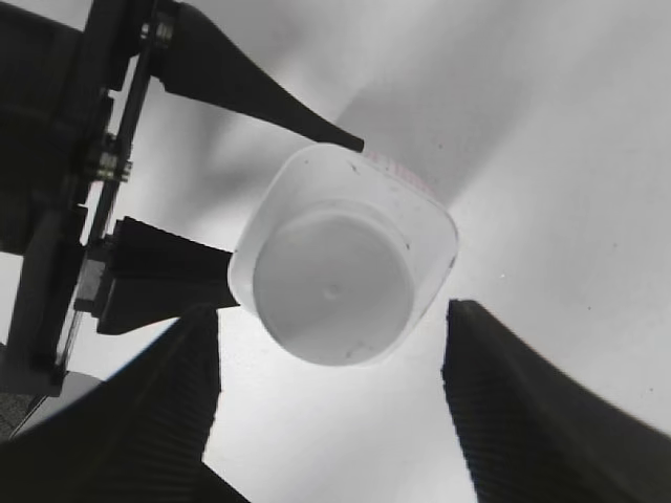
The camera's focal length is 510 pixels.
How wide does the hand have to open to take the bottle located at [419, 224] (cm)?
5.6
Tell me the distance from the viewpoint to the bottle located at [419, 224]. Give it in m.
0.142
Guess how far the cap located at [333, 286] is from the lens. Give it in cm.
12.0
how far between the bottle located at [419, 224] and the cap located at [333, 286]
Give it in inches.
1.4
